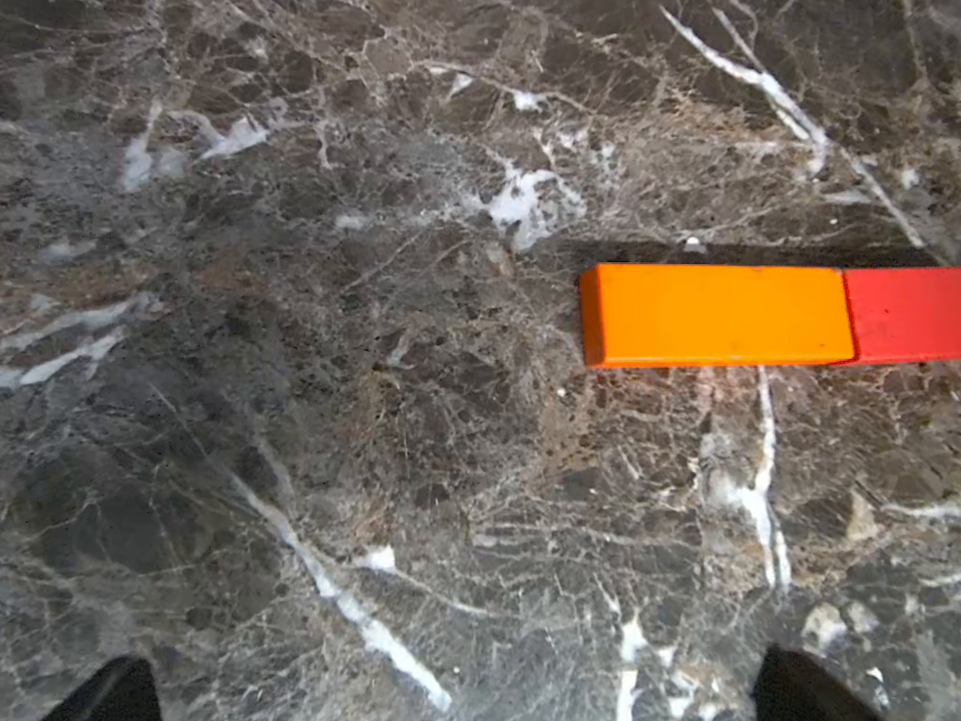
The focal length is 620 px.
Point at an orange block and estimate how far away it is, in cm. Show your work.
Position in the image: (662, 315)
Endpoints: (716, 264), (718, 364)
Apparent size = √((718 − 716)² + (364 − 264)²) = 100 px
True size ≈ 3.0 cm
Depth = focal length × true size / apparent size = 620 × 3.0 / 100 = 18.6 cm
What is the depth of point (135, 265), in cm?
17.7
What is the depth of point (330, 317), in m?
0.185
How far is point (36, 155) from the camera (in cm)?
17.7
